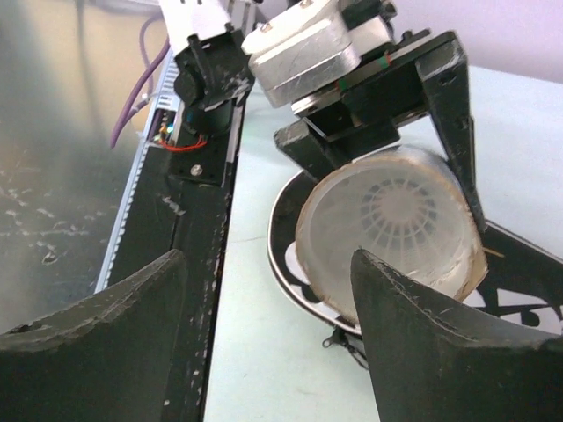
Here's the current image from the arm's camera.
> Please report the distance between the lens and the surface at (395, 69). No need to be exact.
The camera is 7 inches from the surface at (395, 69).
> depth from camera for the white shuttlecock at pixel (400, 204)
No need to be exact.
I'd say 6 inches.
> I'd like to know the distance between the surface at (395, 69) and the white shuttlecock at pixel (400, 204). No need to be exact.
It's about 3 inches.
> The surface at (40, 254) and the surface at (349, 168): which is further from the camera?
My answer is the surface at (40, 254).
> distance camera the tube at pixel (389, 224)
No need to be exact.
Roughly 6 inches.
